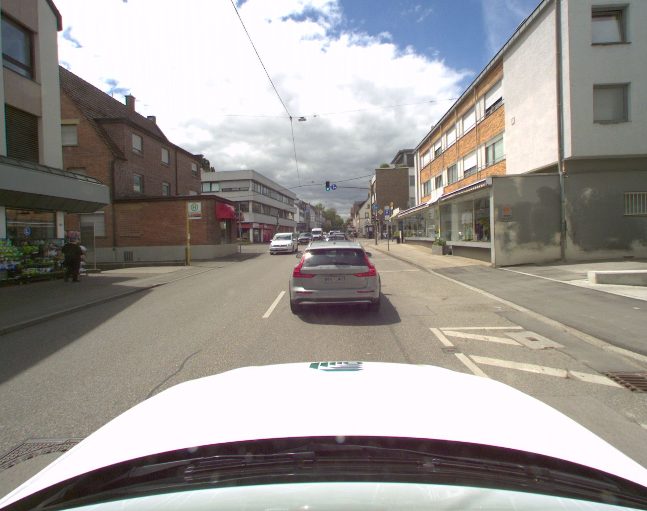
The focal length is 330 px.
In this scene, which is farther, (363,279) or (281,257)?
(281,257)

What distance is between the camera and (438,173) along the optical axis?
27188 millimetres

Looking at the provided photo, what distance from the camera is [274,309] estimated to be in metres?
7.11

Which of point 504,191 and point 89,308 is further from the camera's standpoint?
point 504,191

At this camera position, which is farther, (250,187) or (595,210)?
(250,187)

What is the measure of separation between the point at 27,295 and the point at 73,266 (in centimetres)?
242

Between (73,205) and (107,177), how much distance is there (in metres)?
11.3

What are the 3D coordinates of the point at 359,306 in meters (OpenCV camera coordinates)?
(0.74, 1.03, 6.70)

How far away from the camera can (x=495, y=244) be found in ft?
39.5

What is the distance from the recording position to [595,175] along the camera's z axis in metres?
11.7

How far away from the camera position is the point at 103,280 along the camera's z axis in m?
12.4

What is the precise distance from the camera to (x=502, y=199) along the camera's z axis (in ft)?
39.1

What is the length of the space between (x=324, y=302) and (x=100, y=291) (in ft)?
25.8

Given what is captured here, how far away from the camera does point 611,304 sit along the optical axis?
6172 millimetres

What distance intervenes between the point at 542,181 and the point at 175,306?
12941 millimetres

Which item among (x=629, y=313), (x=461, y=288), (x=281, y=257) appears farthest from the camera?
(x=281, y=257)

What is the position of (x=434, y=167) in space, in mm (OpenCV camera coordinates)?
(9819, -7675, 28123)

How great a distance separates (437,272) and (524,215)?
384 cm

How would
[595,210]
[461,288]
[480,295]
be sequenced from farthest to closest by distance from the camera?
[595,210] → [461,288] → [480,295]

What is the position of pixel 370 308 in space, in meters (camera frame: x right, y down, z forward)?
(0.90, 0.98, 6.23)

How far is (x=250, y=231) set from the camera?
182 feet

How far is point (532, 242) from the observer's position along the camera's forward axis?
12.0 metres

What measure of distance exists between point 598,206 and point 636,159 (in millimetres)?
2231
